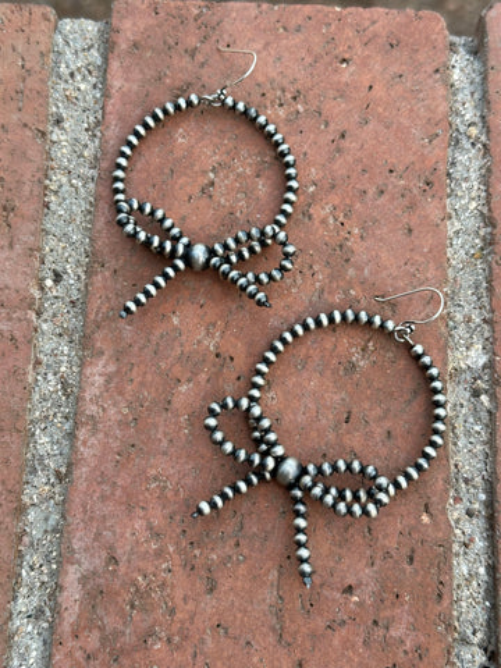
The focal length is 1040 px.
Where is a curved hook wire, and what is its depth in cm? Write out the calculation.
Pixel: (414, 292)
Edge pixels: (376, 301), (443, 306)
Apparent span = sqrt((443 - 376)^2 + (306 - 301)^2) = 67 px
Physical span ≈ 1.7 cm
Distance from the camera = focal length * physical span / apparent span = 1040 * 1.7 / 67 = 26.4 cm
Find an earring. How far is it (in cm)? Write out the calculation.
Pixel: (315, 472)
Edge pixels: (195, 517), (443, 308)
Apparent span = sqrt((443 - 195)^2 + (517 - 308)^2) = 324 px
Physical span ≈ 8.0 cm
Distance from the camera = focal length * physical span / apparent span = 1040 * 8.0 / 324 = 25.7 cm
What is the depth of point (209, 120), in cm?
28.2
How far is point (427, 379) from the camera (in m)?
0.265
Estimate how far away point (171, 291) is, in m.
0.271
